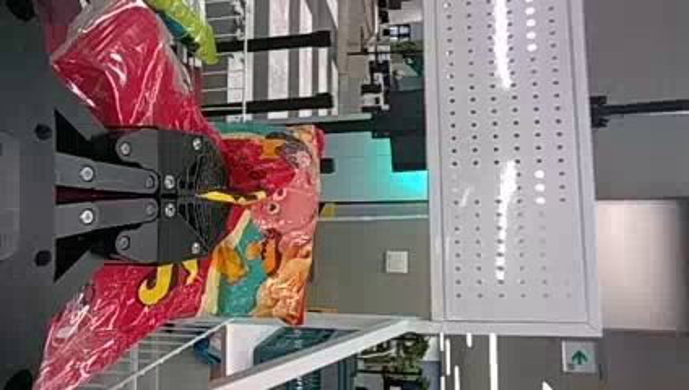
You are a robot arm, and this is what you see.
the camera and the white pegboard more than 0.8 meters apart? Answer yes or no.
No.
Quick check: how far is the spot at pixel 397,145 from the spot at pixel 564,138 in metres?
Roughly 0.99 meters.
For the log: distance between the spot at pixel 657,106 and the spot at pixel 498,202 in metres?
That's roughly 1.16 meters.
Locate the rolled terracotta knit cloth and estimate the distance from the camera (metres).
I can't spot any rolled terracotta knit cloth.
